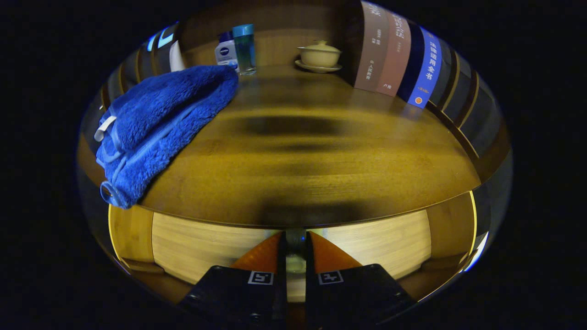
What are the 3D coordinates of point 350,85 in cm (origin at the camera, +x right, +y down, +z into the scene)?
(7.8, -14.4, 17.6)

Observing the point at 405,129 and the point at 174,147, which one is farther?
the point at 405,129

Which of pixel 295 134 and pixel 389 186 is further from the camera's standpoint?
pixel 295 134

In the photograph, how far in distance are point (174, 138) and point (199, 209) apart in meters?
0.069

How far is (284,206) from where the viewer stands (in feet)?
0.257

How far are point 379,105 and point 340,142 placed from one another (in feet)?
0.345

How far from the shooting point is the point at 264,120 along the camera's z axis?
0.118 metres

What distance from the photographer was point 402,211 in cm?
7.5

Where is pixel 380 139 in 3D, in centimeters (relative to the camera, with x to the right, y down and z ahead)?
(7.1, -3.1, 11.0)

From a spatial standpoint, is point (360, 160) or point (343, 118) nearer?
point (360, 160)

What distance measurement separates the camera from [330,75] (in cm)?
19.9

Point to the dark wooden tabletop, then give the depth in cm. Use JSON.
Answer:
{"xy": [321, 156], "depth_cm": 9.8}

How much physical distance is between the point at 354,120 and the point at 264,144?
0.277 feet

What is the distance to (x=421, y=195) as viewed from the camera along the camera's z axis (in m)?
0.081

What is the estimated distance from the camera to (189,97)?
8.8 cm

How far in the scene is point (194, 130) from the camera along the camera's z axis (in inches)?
4.12

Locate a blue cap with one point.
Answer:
(225, 36)

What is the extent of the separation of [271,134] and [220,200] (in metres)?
0.065

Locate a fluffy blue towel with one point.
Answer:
(160, 123)

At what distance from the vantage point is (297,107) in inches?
5.18

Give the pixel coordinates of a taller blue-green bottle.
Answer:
(244,47)
